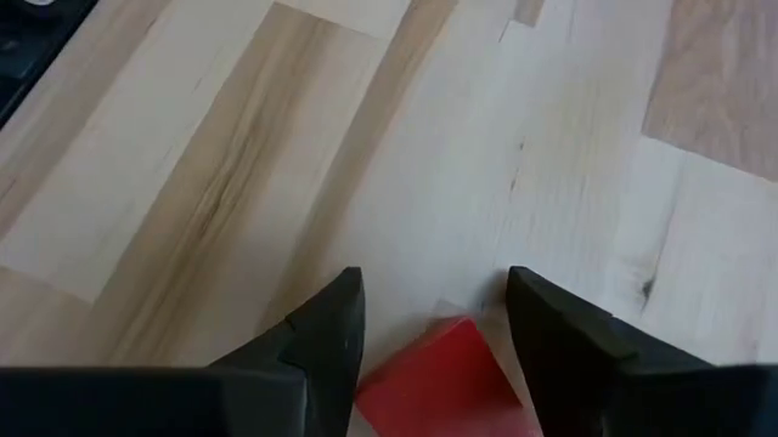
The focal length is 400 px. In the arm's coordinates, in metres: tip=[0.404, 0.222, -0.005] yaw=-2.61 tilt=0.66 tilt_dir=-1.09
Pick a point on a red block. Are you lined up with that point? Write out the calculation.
Red block: at (444, 376)
Spot straight below the gripper: (434, 287)
Gap right in the picture ≈ 0.001 m
Gap up in the picture ≈ -0.022 m
Picture right, in the arm's axes = (cos(yaw), sin(yaw)) = (cos(-2.61), sin(-2.61)) = (-0.862, -0.507)
Picture up, in the arm's axes = (-sin(yaw), cos(yaw)) = (0.507, -0.862)
Move = gap right × picture right + gap up × picture up = 0.001 × (-0.862, -0.507) + (-0.022) × (0.507, -0.862) = (-0.012, 0.018) m
Goal = tip + move = (0.404, 0.222) + (-0.012, 0.018) = (0.392, 0.240) m
Length of the move = √((-0.012)² + 0.018²) = 0.022 m
Lined up (within 0.02 m)? 0.022 ≥ 0.02, so no
